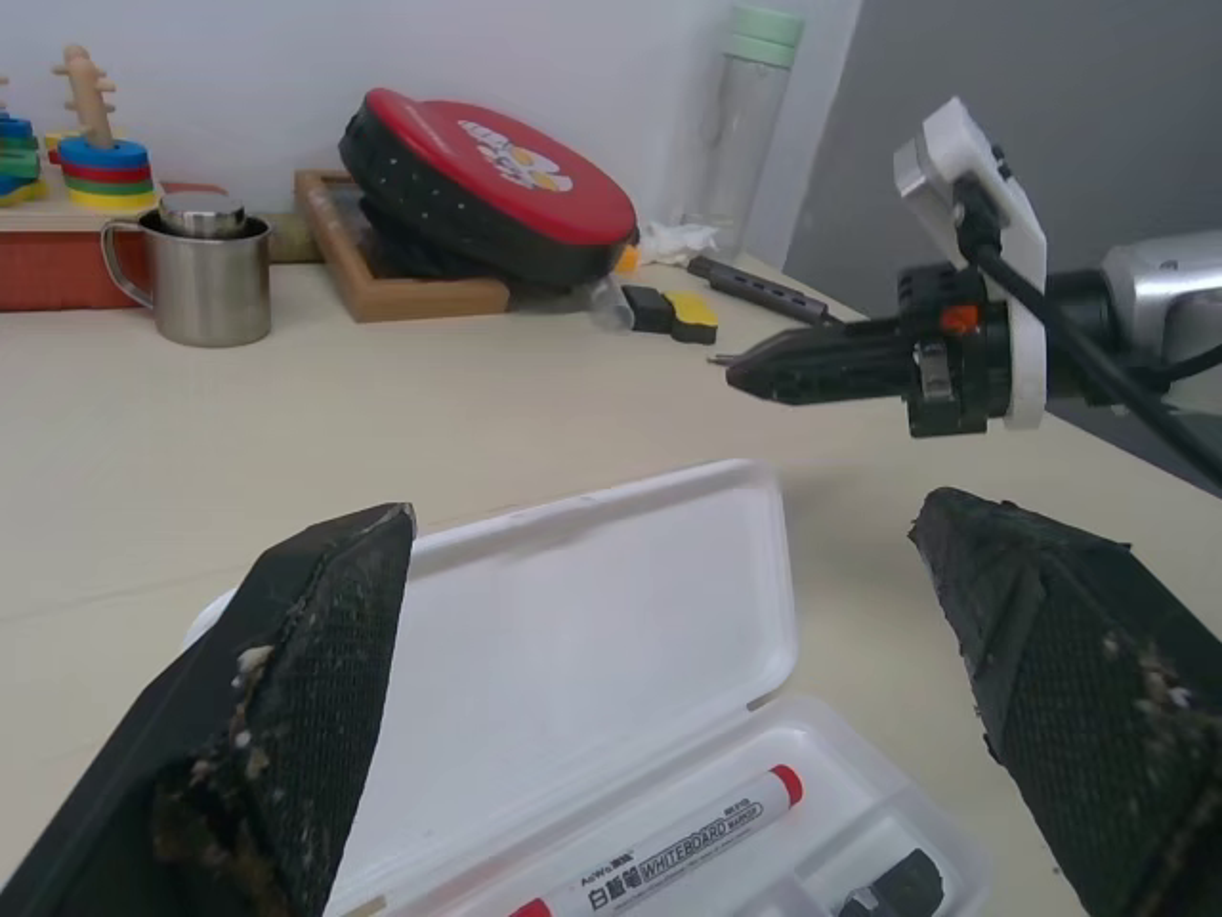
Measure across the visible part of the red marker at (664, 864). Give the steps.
Real size ~ 1.4 cm
Opposite edges: (650, 837), (673, 879)
Apparent size = sqrt((673 - 650)**2 + (879 - 837)**2) = 48 px
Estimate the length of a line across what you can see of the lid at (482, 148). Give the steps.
Real size ~ 20.9 cm
Opposite edges: (381, 90), (628, 234)
Apparent size = sqrt((628 - 381)**2 + (234 - 90)**2) = 286 px
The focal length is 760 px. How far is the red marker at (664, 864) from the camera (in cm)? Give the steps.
Depth = focal length * real size / apparent size = 760 * 1.4 / 48 = 22.2 cm
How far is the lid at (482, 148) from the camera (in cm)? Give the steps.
Depth = focal length * real size / apparent size = 760 * 20.9 / 286 = 55.5 cm
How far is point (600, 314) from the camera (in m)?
0.629
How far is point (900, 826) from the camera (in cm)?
25.8
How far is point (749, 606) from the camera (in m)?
0.271
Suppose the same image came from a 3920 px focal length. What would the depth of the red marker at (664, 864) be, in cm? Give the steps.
Depth = focal length * real size / apparent size = 3920 * 1.4 / 48 = 114.3 cm
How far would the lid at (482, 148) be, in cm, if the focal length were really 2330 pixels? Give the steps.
Depth = focal length * real size / apparent size = 2330 * 20.9 / 286 = 170.3 cm
